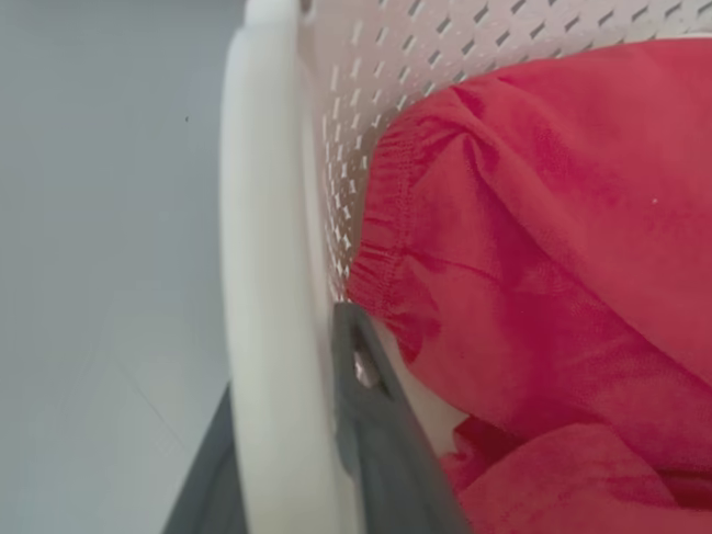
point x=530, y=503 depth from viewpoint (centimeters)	14.7
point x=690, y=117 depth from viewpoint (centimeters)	14.6
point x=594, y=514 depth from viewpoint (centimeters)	14.1
